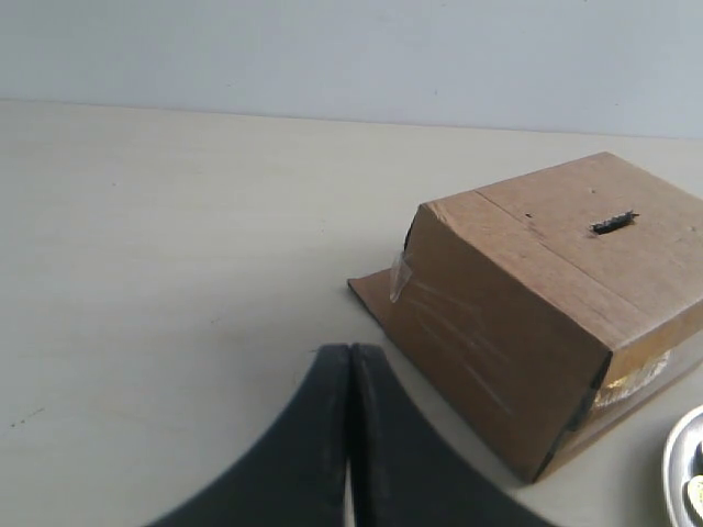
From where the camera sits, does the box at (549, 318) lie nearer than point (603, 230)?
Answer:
yep
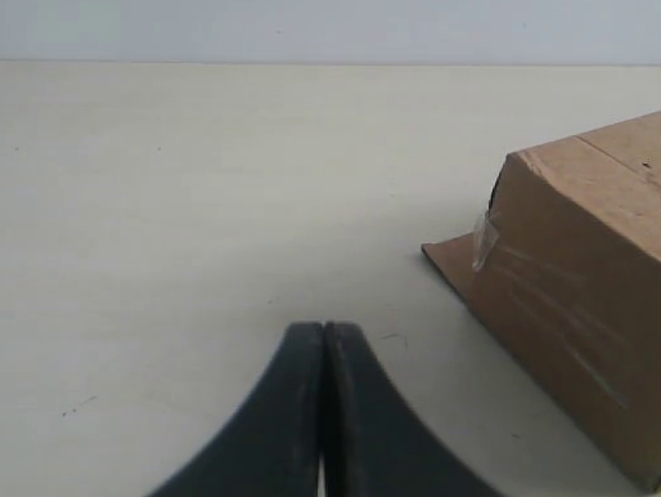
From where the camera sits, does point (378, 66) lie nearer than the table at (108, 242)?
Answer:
nope
